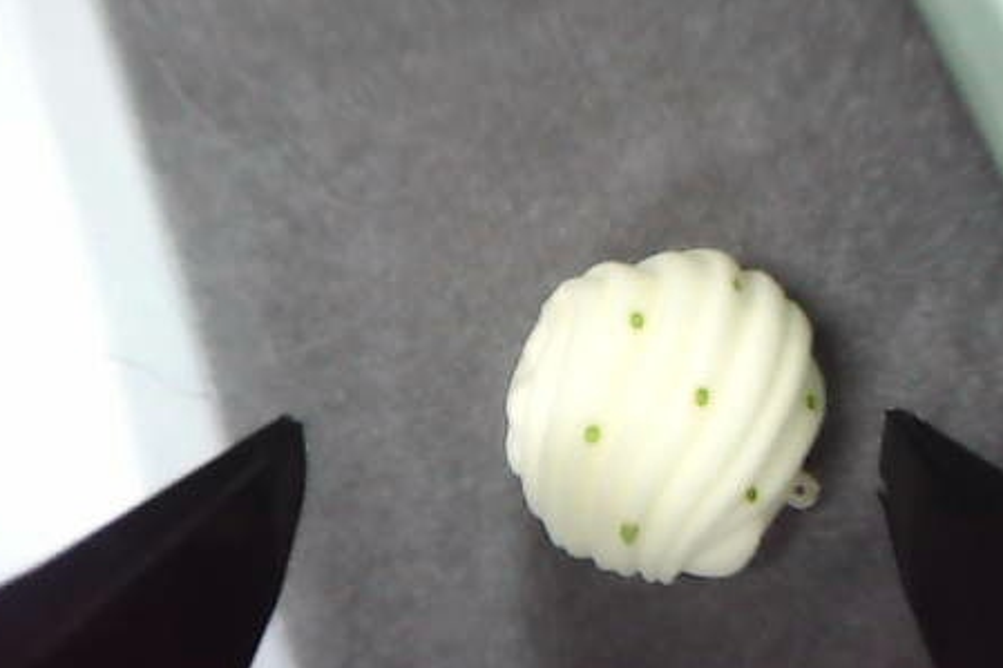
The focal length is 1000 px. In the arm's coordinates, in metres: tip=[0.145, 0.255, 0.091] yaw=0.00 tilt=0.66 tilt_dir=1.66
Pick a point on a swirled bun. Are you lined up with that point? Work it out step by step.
Swirled bun: pixel (669, 414)
Spot straight below the gripper: (611, 459)
Error right in the image ≈ 0.009 m
Error up in the image ≈ 0.007 m
Image right, in the arm's axes = (cos(yaw), sin(yaw)) = (cos(0.00), sin(0.00)) = (1.000, 0.000)
Image up, in the arm's axes = (-sin(yaw), cos(yaw)) = (0.000, 1.000)
Move = error right × image right + error up × image up = 0.009 × (1.000, 0.000) + 0.007 × (0.000, 1.000) = (0.009, 0.007) m
New position = tip + move = (0.145, 0.255) + (0.009, 0.007) = (0.154, 0.262) m
Length of the move = √(0.009² + 0.007²) = 0.011 m
Lined up (within 0.02 m)? 0.011 < 0.02, so yes
